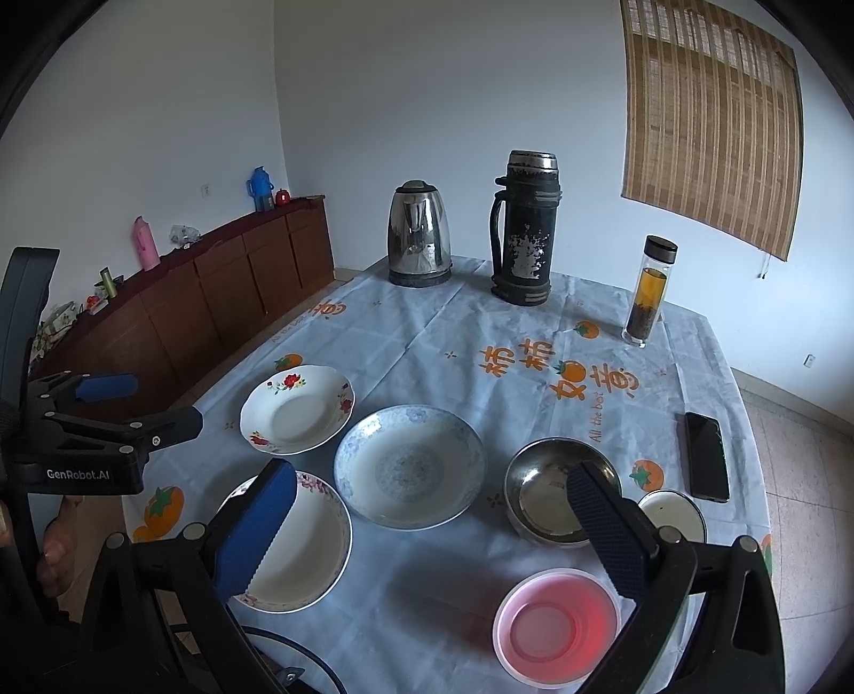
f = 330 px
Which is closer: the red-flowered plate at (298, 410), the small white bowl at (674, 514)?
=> small white bowl
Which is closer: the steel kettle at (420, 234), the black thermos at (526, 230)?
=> black thermos
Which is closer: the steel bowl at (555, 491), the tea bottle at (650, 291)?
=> steel bowl
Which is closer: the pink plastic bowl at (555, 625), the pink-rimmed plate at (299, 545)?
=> pink plastic bowl
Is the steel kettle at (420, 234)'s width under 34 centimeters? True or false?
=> true
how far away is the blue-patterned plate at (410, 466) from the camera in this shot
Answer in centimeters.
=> 38.8
